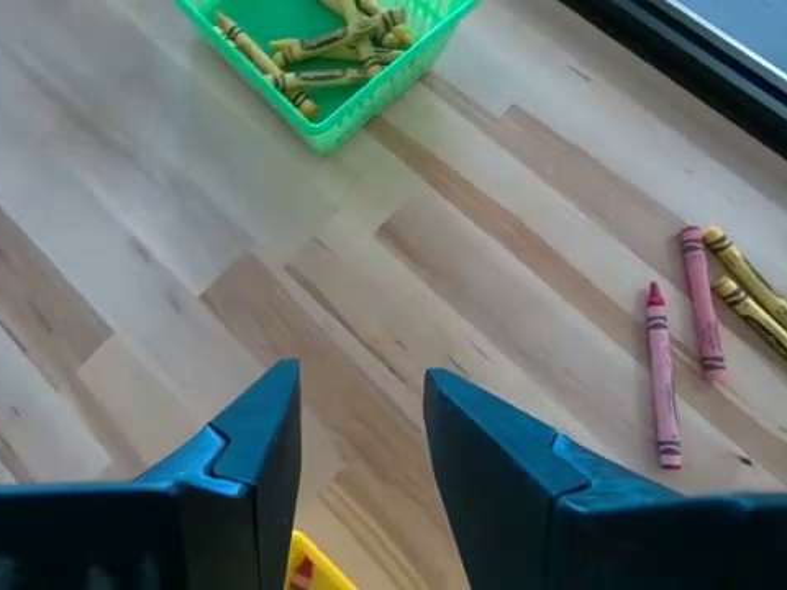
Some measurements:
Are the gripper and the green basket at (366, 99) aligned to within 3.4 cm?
No
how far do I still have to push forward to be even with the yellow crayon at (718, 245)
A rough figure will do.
Approximately 17 cm
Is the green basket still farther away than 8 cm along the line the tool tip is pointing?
Yes
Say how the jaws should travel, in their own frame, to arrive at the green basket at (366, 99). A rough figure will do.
Right: 1 cm, up: 5 cm and forward: 19 cm
